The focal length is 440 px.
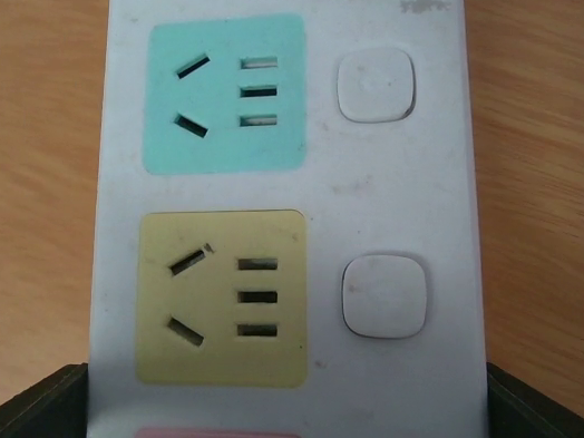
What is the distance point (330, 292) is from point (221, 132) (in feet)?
0.128

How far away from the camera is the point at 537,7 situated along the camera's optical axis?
0.120 meters

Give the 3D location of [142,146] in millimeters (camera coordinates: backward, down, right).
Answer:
(-91, -15, -32)

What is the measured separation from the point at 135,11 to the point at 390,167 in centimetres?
6.7

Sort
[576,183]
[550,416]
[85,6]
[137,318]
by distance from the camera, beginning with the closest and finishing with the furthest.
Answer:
[550,416] → [137,318] → [576,183] → [85,6]

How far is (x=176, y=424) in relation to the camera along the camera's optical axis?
0.080 m

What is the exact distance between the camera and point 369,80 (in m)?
0.090

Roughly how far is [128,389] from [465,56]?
94 mm

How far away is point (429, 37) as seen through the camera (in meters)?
0.091

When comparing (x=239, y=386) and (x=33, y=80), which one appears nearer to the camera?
(x=239, y=386)

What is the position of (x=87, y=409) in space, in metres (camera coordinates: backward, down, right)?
(-0.072, 0.033, -0.035)

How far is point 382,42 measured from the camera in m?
0.091

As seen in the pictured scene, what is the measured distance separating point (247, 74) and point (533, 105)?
7.5 cm

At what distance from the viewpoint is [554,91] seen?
0.380 ft

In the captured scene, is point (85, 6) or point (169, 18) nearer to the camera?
point (169, 18)

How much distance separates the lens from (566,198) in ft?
0.365

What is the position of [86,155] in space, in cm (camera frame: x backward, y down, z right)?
(-12.5, -1.8, -6.0)

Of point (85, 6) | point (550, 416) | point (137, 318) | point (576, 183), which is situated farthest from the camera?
point (85, 6)

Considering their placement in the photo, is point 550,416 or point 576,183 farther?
point 576,183

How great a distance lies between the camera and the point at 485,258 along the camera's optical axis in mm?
111

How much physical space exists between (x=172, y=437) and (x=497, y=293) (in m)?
0.082

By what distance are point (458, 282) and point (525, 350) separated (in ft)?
0.136

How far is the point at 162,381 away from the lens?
0.267 ft
